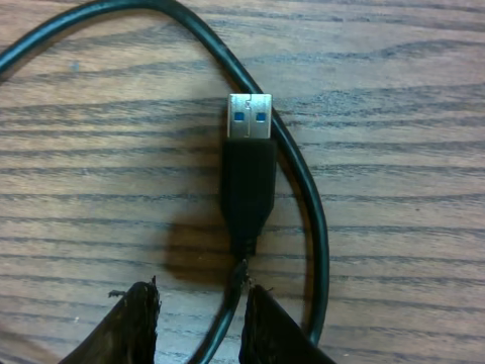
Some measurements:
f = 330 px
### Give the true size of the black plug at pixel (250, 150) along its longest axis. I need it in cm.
roughly 5.2 centimetres

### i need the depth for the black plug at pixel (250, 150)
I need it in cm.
roughly 9.6 centimetres

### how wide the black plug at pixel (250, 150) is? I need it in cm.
roughly 1.6 centimetres

